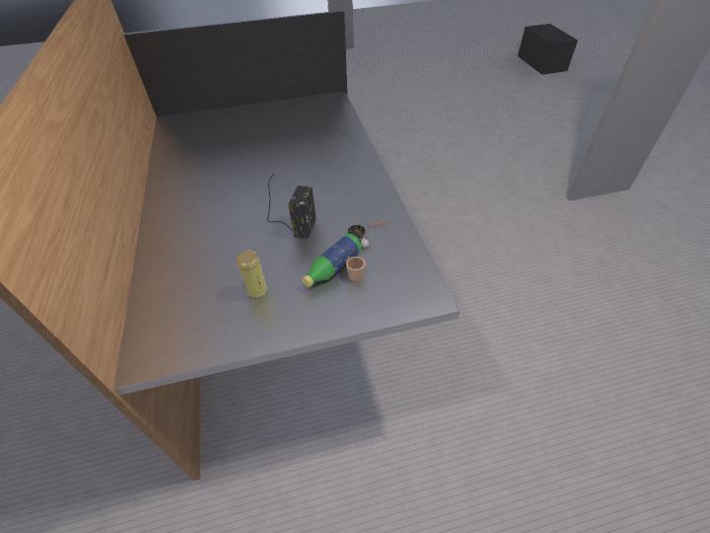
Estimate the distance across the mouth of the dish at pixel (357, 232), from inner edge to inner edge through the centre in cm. 5 centimetres
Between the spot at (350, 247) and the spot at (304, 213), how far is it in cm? 17 centimetres
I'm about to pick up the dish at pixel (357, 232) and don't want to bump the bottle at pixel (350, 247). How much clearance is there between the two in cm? 3 centimetres
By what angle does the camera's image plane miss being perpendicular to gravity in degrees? 42°
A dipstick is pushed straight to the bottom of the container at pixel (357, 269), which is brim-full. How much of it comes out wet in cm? 4 centimetres
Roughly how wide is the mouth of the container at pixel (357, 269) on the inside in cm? 4 centimetres
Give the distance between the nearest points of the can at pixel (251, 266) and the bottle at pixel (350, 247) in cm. 10 centimetres
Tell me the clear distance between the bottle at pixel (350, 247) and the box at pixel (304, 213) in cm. 11 centimetres
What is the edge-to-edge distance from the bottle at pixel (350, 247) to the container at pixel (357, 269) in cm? 1 centimetre
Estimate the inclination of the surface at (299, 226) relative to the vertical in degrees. 0°
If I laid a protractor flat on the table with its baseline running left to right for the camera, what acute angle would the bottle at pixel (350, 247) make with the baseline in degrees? 50°
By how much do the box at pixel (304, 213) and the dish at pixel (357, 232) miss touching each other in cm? 11 centimetres
